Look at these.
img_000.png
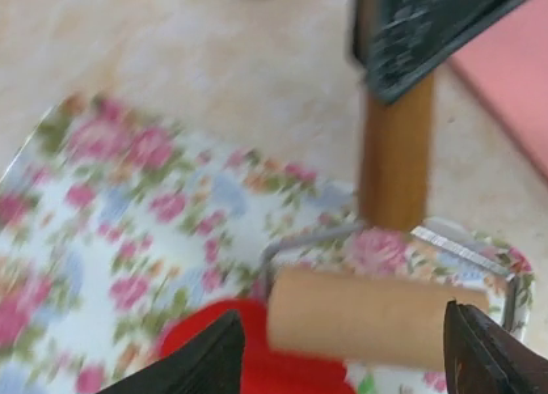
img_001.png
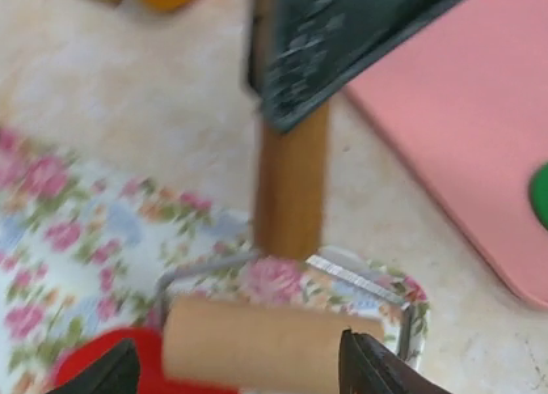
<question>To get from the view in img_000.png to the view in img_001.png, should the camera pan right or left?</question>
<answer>Right</answer>
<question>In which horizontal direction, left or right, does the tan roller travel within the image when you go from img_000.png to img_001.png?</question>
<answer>Left</answer>
